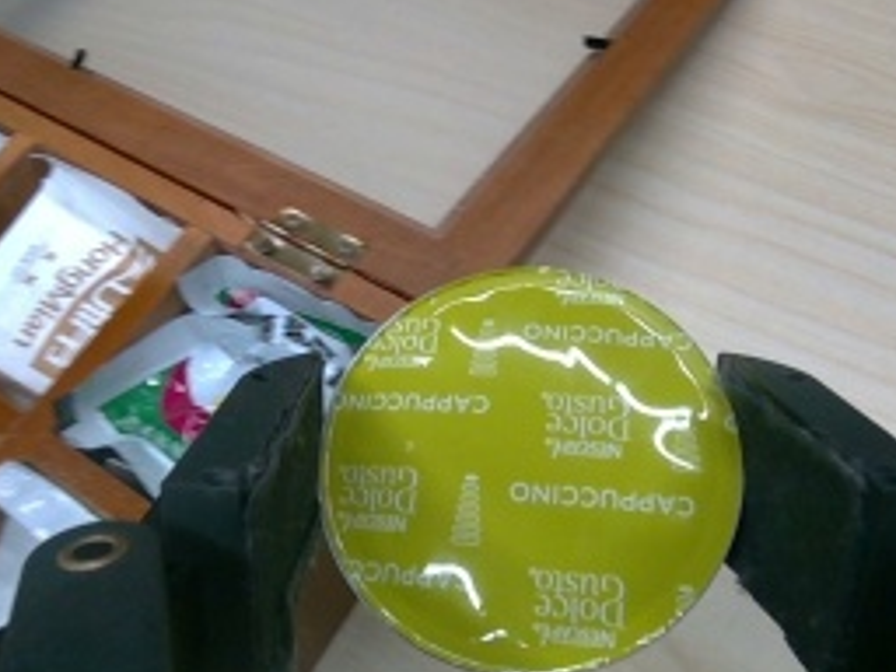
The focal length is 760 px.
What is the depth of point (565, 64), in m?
0.258
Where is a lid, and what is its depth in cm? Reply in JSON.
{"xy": [530, 453], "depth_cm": 8.1}
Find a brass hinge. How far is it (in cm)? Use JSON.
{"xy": [306, 243], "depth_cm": 17.3}
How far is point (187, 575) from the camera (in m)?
0.069
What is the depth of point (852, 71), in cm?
24.5
